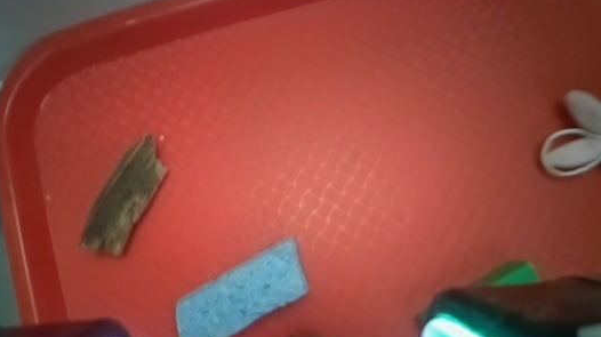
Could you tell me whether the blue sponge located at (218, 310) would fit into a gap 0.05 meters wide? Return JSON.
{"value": true}
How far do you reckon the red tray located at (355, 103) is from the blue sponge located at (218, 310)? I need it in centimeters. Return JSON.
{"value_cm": 13.2}
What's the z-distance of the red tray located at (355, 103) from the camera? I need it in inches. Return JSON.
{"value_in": 8.3}
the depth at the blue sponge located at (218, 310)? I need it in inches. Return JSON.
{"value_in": 7.0}
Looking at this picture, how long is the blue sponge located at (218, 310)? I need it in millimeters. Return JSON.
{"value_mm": 66}
